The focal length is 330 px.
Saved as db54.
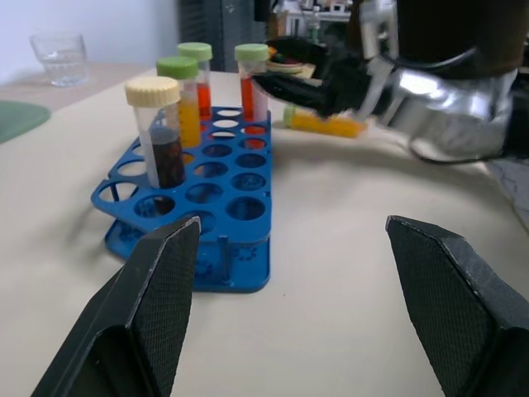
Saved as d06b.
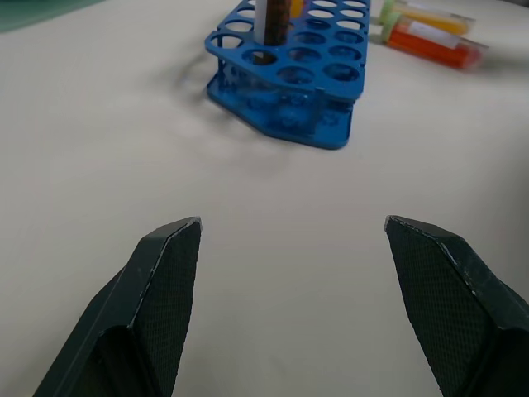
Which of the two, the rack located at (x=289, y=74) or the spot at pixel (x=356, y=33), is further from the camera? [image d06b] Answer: the spot at pixel (x=356, y=33)
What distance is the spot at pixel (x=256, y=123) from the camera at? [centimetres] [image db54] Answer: 36.8 cm
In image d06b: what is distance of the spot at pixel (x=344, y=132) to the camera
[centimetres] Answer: 26.7 cm
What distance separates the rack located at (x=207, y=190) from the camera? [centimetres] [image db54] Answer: 25.8 cm
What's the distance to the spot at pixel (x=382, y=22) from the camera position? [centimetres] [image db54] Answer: 27.8 cm
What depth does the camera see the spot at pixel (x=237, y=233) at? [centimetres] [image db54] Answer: 20.8 cm
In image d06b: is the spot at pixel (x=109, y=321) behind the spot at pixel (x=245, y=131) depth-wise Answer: no
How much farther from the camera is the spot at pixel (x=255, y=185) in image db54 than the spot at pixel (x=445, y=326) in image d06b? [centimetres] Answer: 20.0 cm
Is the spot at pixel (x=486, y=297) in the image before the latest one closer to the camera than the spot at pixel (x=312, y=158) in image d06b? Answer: yes
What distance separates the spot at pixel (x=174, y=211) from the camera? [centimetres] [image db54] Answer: 22.6 cm
